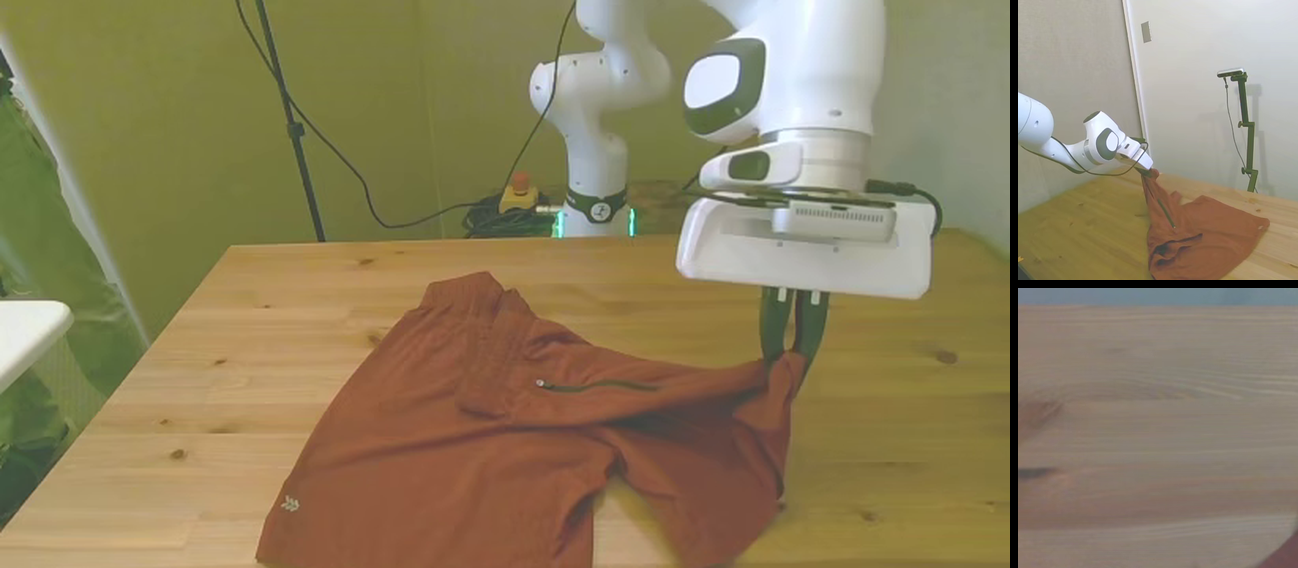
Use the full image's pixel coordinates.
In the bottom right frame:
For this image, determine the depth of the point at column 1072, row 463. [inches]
11.8 in.
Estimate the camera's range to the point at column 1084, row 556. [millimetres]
266 mm.
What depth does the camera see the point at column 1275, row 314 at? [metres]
0.380 m.
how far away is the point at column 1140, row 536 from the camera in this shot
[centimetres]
27.2 cm.
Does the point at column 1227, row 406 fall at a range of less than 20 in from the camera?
Yes.
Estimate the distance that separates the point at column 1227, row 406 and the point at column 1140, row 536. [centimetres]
10.7 cm.
